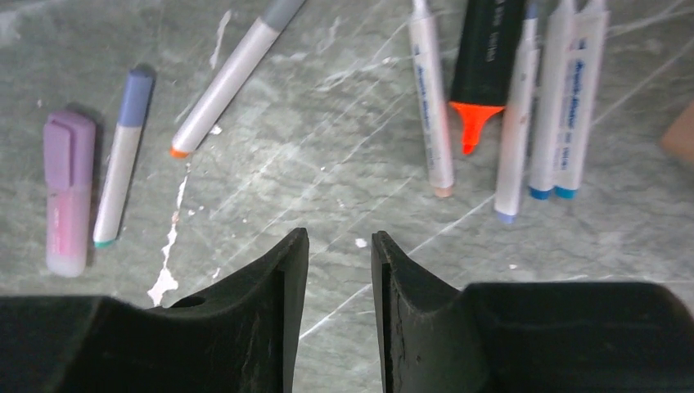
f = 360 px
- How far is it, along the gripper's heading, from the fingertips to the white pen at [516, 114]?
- 0.064 meters from the fingertips.
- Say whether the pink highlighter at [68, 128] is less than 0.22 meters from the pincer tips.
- yep
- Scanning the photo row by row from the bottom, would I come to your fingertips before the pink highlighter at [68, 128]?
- Yep.
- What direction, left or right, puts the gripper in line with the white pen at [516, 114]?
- Easy: right.
